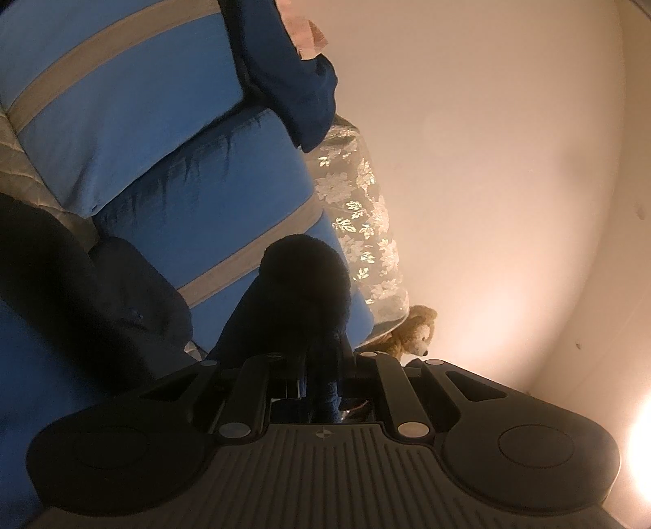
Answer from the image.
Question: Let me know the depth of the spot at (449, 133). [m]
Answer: It's roughly 0.762 metres from the lens.

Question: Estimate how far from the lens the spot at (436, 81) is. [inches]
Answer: Its depth is about 26.2 inches.

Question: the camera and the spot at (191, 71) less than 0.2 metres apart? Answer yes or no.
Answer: No.

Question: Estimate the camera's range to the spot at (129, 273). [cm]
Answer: Depth: 32.0 centimetres.

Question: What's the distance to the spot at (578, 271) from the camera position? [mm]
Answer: Looks like 1310 millimetres.

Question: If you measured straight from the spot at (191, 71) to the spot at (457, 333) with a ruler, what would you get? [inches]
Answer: Just about 56.1 inches.

